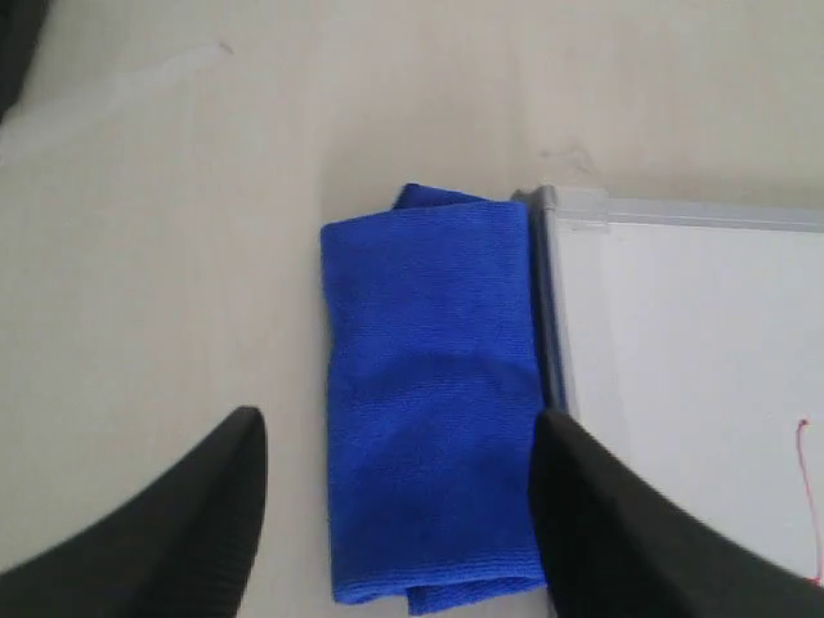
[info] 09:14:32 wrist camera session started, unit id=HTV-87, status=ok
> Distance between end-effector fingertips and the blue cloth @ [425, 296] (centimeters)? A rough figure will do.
13
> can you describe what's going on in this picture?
a folded blue cloth is lying on a pale surface, right beside a white board with a grey frame and a red mark on it. two dark gripper fingers reach in from the bottom, and there's a bit of something dark in the top left corner.
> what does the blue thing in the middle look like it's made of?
it looks like it's made of soft fabric.
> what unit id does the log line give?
the unit id in the log is HTV-87.
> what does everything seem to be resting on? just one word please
table
